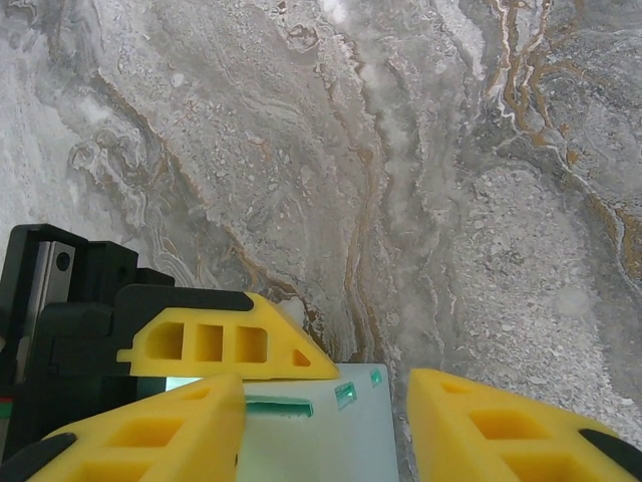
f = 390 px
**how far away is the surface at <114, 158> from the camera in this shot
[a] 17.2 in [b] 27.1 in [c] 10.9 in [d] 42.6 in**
[c]

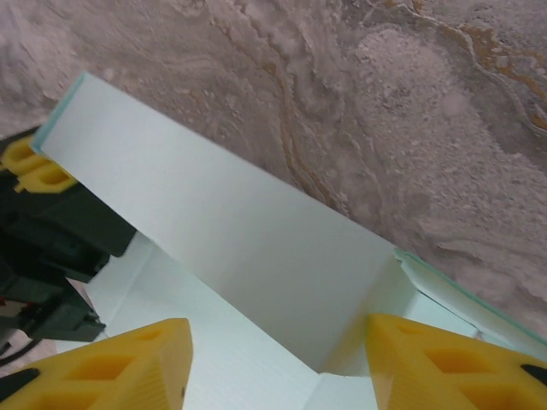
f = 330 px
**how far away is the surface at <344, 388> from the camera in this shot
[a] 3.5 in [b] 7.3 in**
[b]

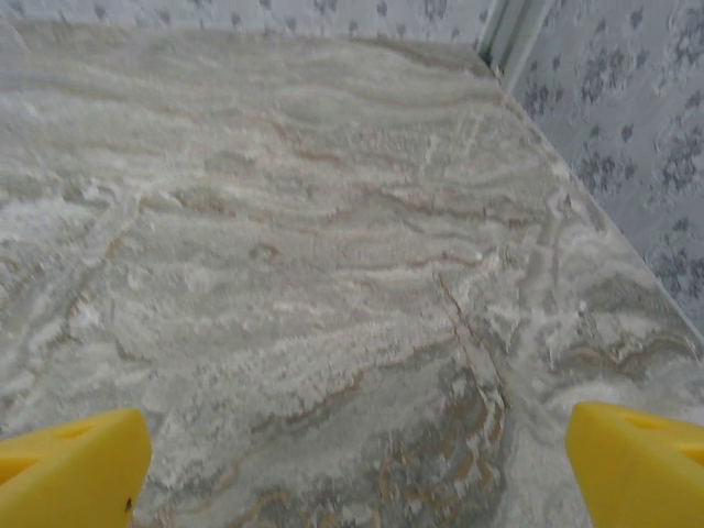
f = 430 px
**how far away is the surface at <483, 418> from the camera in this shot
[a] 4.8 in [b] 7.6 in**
[b]

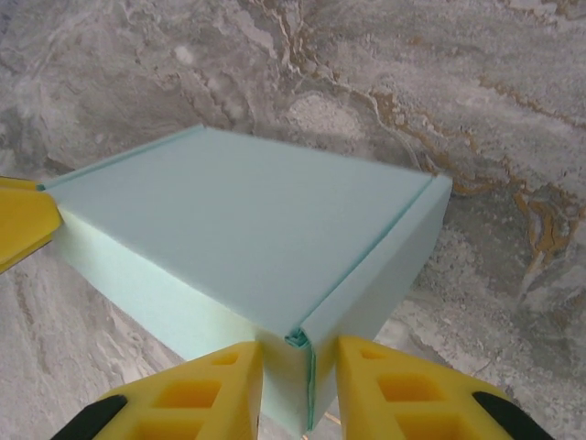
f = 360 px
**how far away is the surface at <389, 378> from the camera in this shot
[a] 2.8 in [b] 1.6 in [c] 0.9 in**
[a]

